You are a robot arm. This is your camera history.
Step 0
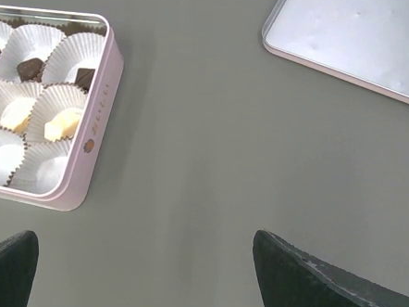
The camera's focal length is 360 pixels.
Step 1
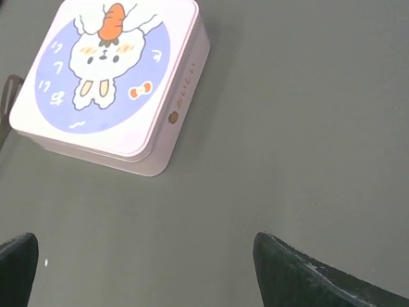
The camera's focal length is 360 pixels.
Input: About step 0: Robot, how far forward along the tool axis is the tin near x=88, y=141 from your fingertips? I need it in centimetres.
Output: 16.6
